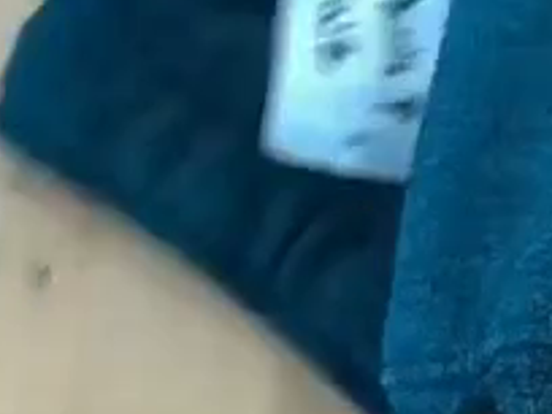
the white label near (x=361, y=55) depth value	7.7 in
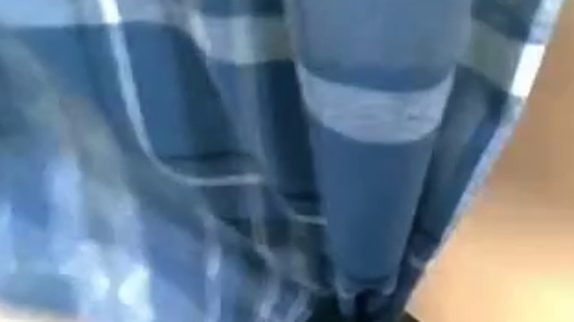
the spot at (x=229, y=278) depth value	6.3 in
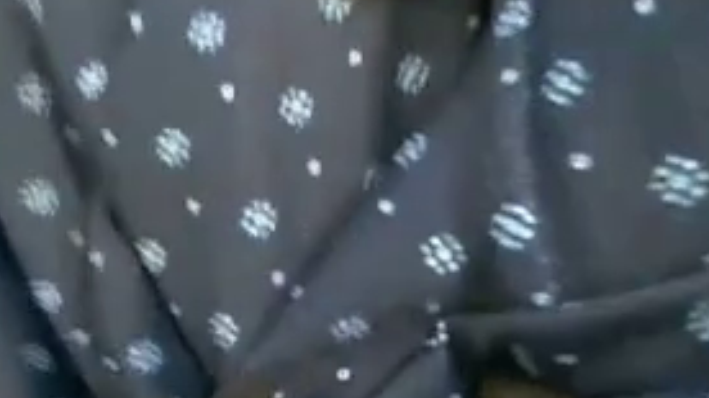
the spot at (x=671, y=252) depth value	4.2 in
